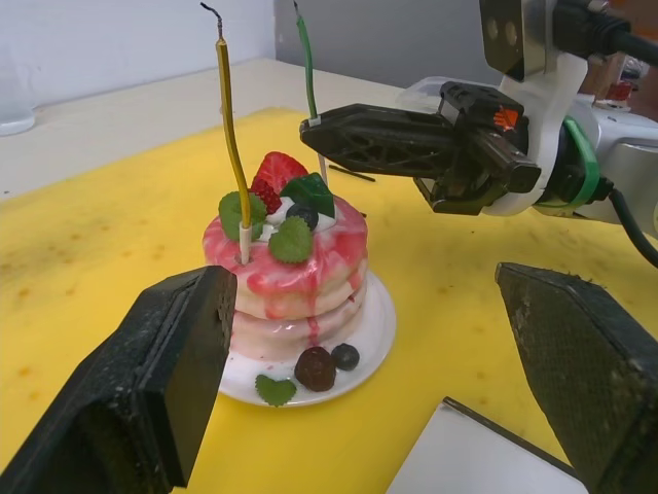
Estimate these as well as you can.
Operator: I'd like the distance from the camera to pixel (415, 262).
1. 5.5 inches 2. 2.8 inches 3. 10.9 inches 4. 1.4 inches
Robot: 3. 10.9 inches
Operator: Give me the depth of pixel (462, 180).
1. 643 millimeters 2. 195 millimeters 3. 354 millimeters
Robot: 2. 195 millimeters
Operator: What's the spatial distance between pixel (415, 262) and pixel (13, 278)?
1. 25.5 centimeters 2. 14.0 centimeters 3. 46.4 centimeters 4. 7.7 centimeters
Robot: 1. 25.5 centimeters
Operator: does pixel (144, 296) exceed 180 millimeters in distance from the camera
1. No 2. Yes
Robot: 1. No
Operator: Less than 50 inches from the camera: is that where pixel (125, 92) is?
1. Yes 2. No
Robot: 1. Yes
